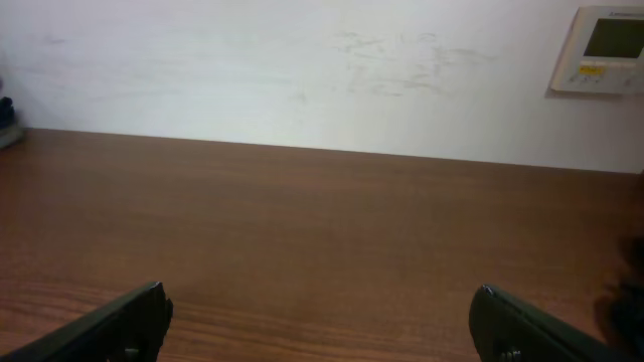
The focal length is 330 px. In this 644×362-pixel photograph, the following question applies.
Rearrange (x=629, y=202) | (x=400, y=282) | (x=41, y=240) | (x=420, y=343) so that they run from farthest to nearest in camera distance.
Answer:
(x=629, y=202) → (x=41, y=240) → (x=400, y=282) → (x=420, y=343)

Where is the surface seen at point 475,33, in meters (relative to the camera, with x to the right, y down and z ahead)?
(0.250, -0.234, 0.518)

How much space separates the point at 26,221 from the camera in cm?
40.3

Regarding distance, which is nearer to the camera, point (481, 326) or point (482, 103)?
point (481, 326)

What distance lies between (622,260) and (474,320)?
1.406 ft

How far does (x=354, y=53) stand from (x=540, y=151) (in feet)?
1.28

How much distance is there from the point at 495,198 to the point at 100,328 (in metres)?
0.53

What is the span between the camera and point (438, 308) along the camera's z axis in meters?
0.31

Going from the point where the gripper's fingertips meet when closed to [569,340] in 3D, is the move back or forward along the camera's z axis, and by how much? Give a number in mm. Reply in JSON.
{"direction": "back", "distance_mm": 34}

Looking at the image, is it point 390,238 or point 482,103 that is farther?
point 482,103

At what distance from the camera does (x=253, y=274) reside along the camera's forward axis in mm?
341

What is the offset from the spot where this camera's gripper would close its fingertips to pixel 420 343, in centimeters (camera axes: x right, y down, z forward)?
(8.6, 10.5, 18.2)

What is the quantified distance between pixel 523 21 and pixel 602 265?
0.37 m

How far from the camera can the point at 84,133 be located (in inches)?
26.17

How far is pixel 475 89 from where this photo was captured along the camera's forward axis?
1.834ft

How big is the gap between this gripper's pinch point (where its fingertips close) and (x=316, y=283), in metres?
0.25

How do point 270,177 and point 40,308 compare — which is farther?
point 270,177

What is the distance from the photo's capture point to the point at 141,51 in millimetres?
581

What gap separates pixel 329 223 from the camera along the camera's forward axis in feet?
1.39

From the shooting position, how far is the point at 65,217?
414mm

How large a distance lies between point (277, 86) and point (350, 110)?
0.14 metres

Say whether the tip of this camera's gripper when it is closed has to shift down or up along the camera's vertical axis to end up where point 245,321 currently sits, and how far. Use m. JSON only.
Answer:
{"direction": "down", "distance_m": 0.091}

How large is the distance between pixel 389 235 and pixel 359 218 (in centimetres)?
4.9

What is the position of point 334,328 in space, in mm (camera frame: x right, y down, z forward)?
(14, 131, 287)

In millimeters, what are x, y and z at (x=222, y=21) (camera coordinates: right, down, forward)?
(-161, -266, 545)

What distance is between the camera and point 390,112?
0.59 m

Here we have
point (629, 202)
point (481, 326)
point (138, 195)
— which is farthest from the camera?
point (629, 202)
